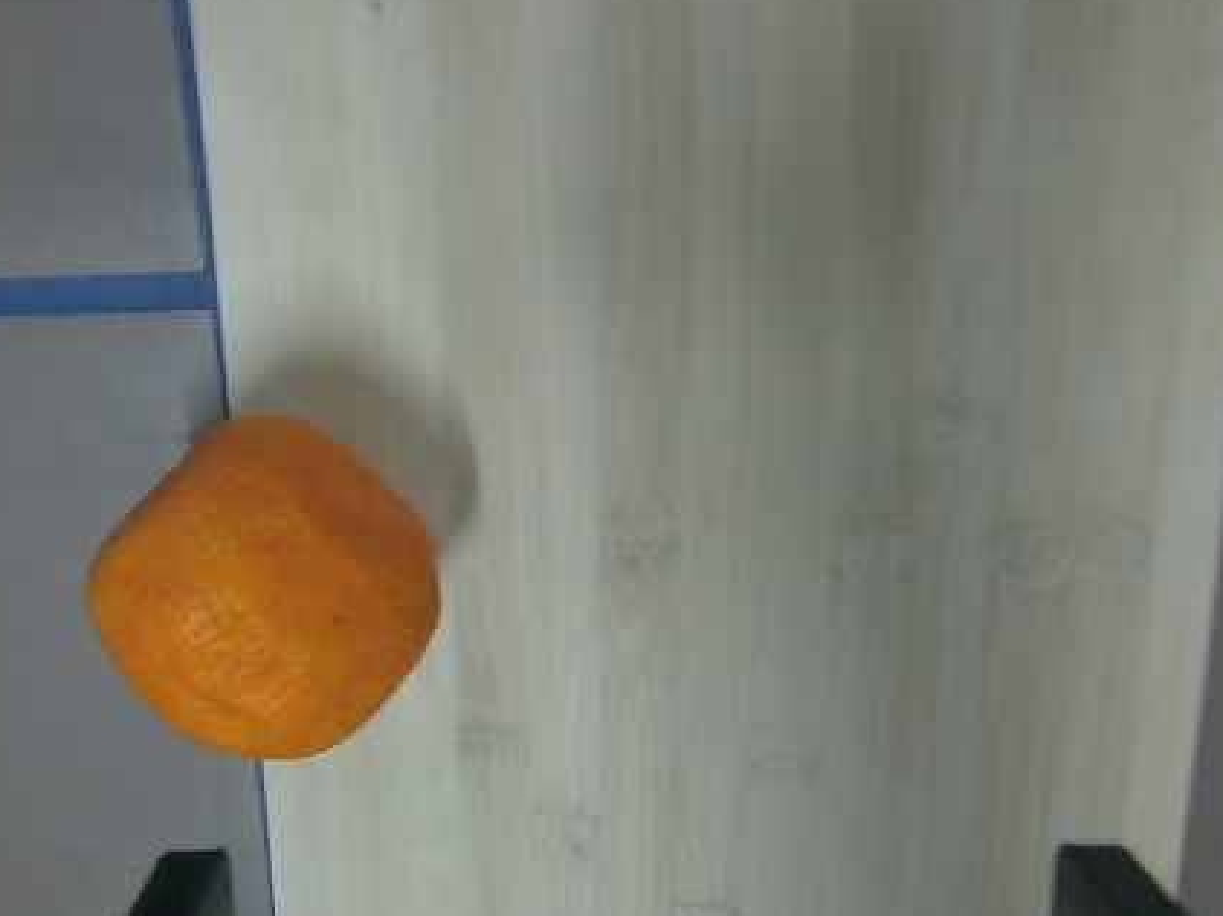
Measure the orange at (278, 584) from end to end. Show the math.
Actual size ≈ 6.8 cm
Edges: (158, 711), (378, 481)
Apparent size = sqrt((378 - 158)^2 + (711 - 481)^2) = 318 px
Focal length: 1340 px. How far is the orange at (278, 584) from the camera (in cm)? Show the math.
Depth = focal length * actual size / apparent size = 1340 * 6.8 / 318 = 28.7 cm
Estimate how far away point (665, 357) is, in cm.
32.5
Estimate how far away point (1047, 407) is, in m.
0.322
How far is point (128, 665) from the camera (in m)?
0.287
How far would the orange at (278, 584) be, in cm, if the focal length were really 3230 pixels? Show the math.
Depth = focal length * actual size / apparent size = 3230 * 6.8 / 318 = 69.1 cm
